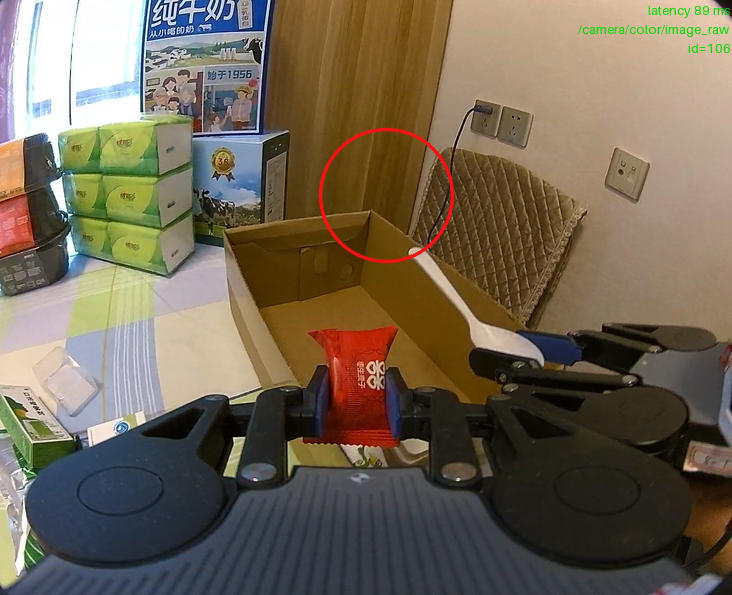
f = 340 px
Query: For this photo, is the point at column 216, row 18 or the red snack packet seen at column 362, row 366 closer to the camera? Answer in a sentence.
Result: That's the red snack packet seen at column 362, row 366.
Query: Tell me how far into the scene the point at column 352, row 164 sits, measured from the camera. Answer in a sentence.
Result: The point at column 352, row 164 sits about 80.8cm away.
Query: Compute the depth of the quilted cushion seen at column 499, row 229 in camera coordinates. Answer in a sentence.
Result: It's 72.7cm away.
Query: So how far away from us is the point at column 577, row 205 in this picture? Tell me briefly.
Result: Somewhere near 57.6cm.
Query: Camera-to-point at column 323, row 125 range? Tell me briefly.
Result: Maybe 70.0cm.
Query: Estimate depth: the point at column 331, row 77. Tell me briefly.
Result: 64.1cm, roughly.
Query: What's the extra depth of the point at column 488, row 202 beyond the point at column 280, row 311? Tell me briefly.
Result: Around 27.1cm deeper.
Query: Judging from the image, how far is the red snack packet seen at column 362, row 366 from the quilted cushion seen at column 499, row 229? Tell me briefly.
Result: About 68.2cm.
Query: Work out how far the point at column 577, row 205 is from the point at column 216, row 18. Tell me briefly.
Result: ~74.6cm
